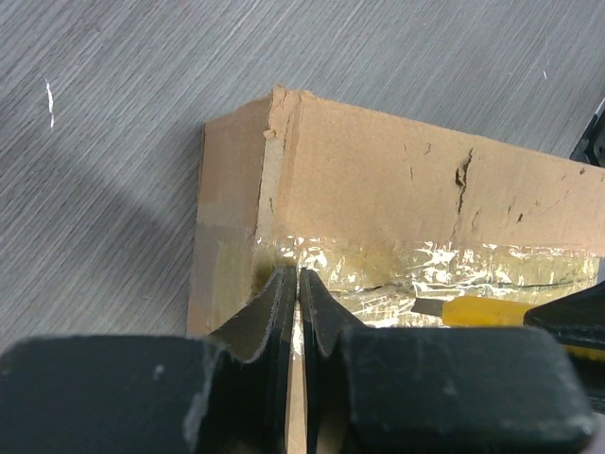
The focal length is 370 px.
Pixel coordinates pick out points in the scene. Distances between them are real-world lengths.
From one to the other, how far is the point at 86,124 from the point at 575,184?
0.290 meters

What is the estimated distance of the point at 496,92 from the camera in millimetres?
339

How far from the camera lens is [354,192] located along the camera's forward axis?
0.157m

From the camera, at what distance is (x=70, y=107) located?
0.193 meters

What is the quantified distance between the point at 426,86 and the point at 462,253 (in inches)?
6.58

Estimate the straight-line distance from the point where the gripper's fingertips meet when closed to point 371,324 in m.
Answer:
0.054

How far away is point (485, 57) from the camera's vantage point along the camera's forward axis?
1.069 feet

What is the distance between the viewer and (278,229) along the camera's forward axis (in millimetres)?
144

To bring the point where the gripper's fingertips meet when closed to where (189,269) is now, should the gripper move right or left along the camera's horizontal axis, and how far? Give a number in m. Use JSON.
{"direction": "left", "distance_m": 0.068}

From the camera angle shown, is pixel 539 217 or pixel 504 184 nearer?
pixel 504 184

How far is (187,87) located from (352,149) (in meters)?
0.121

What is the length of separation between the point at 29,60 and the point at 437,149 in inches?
8.03

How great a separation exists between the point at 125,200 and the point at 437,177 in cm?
16.9

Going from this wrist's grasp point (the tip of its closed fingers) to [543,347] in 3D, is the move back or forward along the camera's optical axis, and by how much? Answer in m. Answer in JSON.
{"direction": "back", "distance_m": 0.115}

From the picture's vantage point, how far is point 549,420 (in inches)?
1.18

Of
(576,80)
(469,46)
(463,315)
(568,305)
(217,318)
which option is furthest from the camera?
(576,80)

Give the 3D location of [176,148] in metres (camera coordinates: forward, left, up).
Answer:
(0.219, 0.075, 0.048)

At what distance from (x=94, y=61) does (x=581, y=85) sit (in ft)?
1.531

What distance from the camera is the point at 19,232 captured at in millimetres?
190

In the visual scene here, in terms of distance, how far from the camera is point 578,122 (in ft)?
1.328

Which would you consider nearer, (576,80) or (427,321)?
(427,321)

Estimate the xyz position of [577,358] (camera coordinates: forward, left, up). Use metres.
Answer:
(0.120, -0.090, -0.043)

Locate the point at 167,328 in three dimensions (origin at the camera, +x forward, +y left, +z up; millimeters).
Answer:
(231, 85, -62)

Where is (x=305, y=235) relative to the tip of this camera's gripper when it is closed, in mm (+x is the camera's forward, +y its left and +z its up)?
(2, -4, 15)

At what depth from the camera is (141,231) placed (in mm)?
216

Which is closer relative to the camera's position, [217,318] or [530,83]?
[217,318]

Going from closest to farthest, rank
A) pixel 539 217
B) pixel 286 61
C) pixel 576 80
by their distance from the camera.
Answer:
1. pixel 539 217
2. pixel 286 61
3. pixel 576 80
